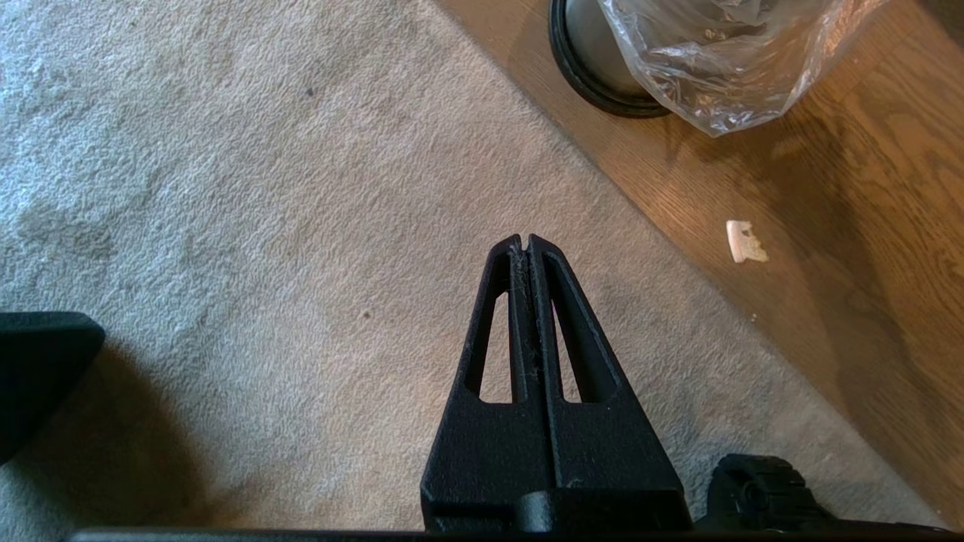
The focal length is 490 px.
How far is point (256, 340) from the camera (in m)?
0.615
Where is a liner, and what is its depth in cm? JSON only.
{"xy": [723, 53], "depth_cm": 36.2}
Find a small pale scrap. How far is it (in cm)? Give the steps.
Position in the image: (745, 241)
Endpoints: (740, 220), (751, 260)
Span in the image = √((751 − 740)² + (260 − 220)²) = 41 px
Real span ≈ 5.2 cm
Depth = focal length × real span ÷ span in the image = 490 × 5.2 ÷ 41 = 62.1 cm
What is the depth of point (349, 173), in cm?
60.3
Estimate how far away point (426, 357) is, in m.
0.619
